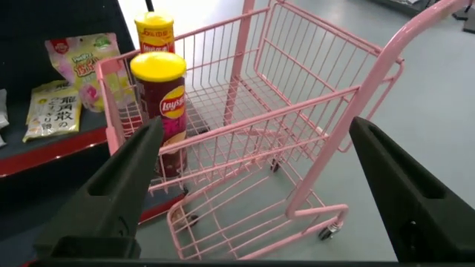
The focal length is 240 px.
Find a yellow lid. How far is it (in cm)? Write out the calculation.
Position in the image: (157, 66)
Endpoints: (130, 66), (185, 66)
Apparent size = 185 - 130 = 55 px
Physical size ≈ 6.4 cm
Distance from the camera = focal length × physical size / apparent size = 240 × 6.4 / 55 = 27.9 cm
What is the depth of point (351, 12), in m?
2.64
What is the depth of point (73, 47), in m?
0.63
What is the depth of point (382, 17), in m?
2.56
